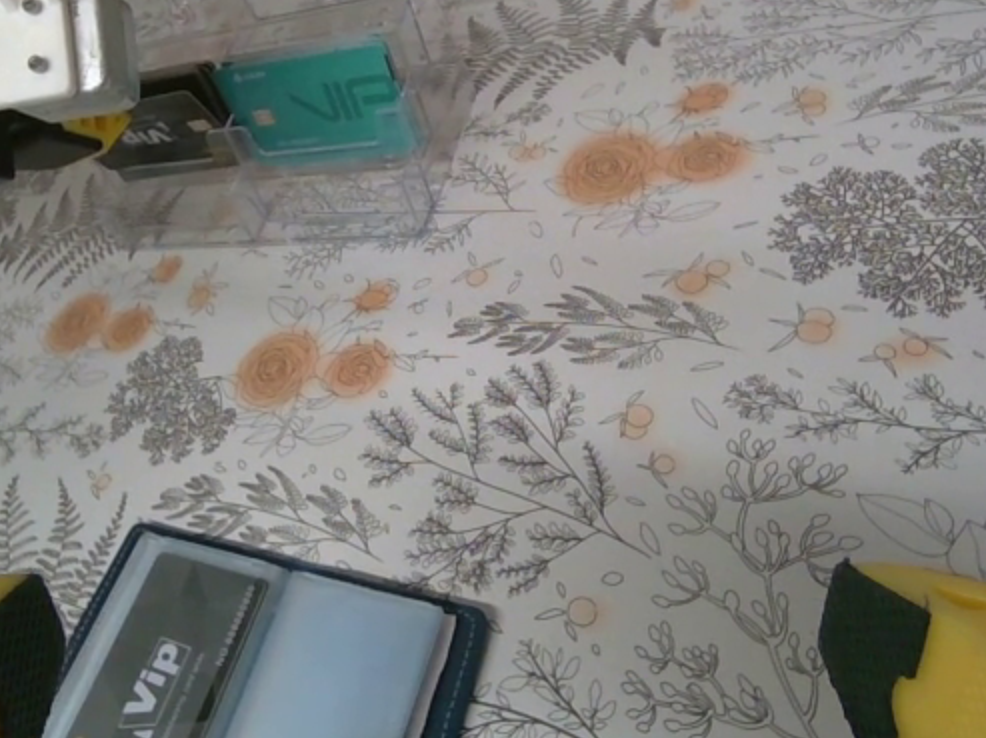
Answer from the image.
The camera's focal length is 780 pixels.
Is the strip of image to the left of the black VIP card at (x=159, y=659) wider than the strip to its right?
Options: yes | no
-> no
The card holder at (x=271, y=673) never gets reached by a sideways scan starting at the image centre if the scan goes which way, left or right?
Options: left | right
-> right
